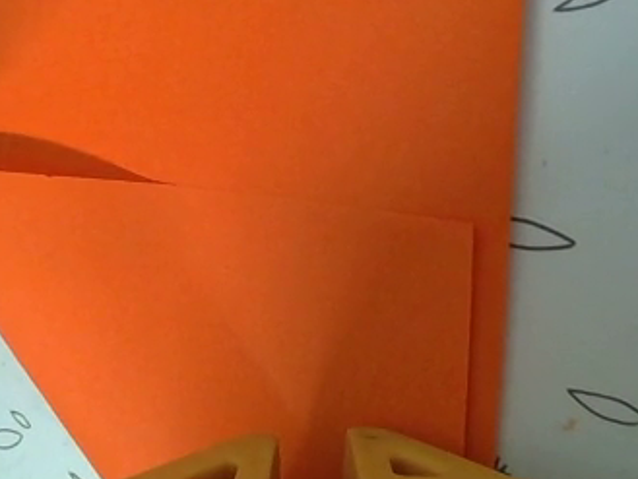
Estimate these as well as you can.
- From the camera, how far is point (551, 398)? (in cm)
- 8.4 cm
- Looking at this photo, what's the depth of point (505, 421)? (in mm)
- 87 mm
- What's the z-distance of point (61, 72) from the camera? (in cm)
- 10.6 cm
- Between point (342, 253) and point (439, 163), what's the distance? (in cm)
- 1.6 cm
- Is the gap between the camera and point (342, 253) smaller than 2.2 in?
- No
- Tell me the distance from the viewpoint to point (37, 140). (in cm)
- 11.0 cm
